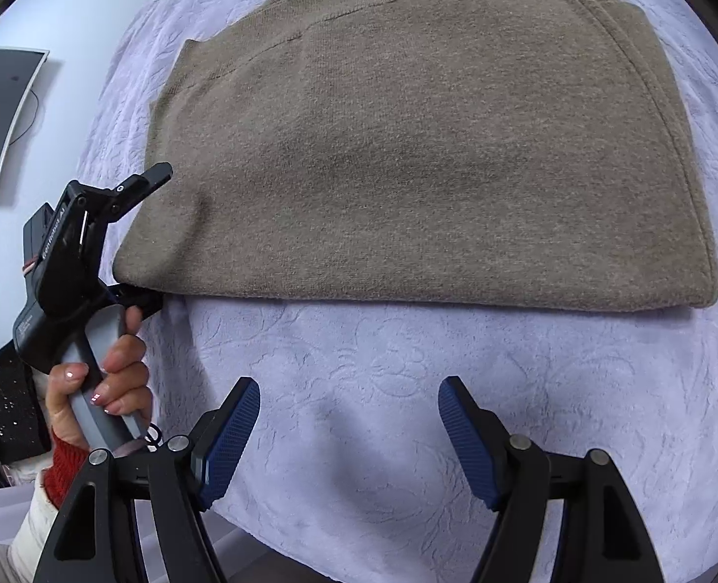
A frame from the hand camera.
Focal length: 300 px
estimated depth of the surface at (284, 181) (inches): 6.4
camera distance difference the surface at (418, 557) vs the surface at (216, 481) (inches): 2.6
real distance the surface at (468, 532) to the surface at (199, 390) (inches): 8.4
